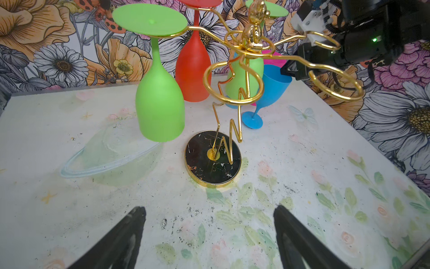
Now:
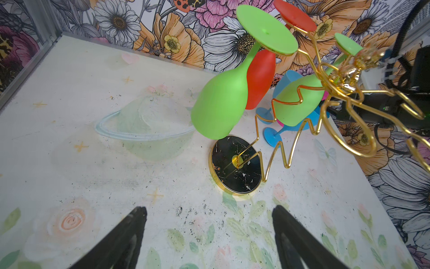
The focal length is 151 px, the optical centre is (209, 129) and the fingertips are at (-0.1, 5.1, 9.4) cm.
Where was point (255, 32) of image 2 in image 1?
[140, 26]
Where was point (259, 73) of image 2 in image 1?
[193, 63]
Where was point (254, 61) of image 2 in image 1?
[183, 54]
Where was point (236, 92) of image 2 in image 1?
[162, 89]
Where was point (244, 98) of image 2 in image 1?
[177, 91]
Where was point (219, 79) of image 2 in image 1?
[143, 82]
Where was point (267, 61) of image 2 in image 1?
[195, 49]
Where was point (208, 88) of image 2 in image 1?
[138, 95]
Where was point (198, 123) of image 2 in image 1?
[146, 131]
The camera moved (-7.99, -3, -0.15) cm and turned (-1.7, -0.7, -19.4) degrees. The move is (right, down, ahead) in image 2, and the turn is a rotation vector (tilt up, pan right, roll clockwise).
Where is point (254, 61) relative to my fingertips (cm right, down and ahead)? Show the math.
In image 1: (183, 54)
Lens distortion: small
With the camera's turn undone = (183, 54) rotated by (1.7, 0.7, 19.4) degrees = (212, 44)
Shift in x = 212 - 254 = -42 px
Pixels from centre = 212 - 209 = 3 px
Depth = (focal length * move right - pixels from centre * move ahead) / shift = (151 * (-7.99) - 3 * (-0.15)) / (-42) = (-1206.49 - (-0.45)) / (-42) = -1206.04 / (-42) = 28.7 cm
Right of the camera ~ 8.6 cm
Down from the camera ~ -12.1 cm
From the fingertips = (right, down, depth) - fingertips = (8.6, -12.1, 28.7) - (-0.1, 5.1, 9.4) = (8.7, -17.2, 19.3) cm
Between the fingers? no
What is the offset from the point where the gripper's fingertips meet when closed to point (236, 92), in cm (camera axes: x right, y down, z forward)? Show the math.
In image 1: (162, 89)
Lens distortion: small
With the camera's turn undone = (162, 89) rotated by (1.7, 0.7, 19.4) degrees = (180, 71)
Shift in x = 180 - 236 = -56 px
Pixels from centre = 180 - 209 = -29 px
Depth = (focal length * move right - pixels from centre * move ahead) / shift = (151 * (-7.99) - (-29) * (-0.15)) / (-56) = (-1206.49 - 4.35) / (-56) = -1210.84 / (-56) = 21.6 cm
Right of the camera ~ 3.8 cm
Down from the camera ~ -4.9 cm
From the fingertips = (right, down, depth) - fingertips = (3.8, -4.9, 21.6) - (-0.1, 5.1, 9.4) = (3.9, -10.0, 12.2) cm
Between the fingers? no
